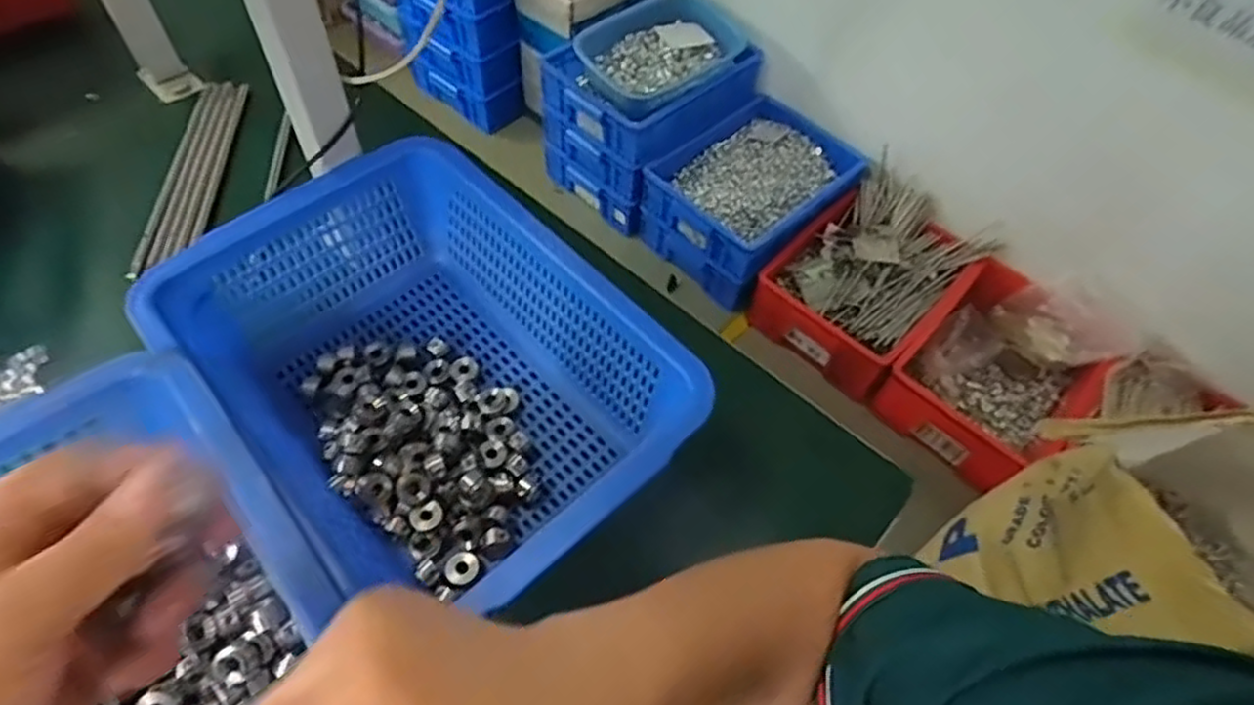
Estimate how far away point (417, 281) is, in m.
0.40
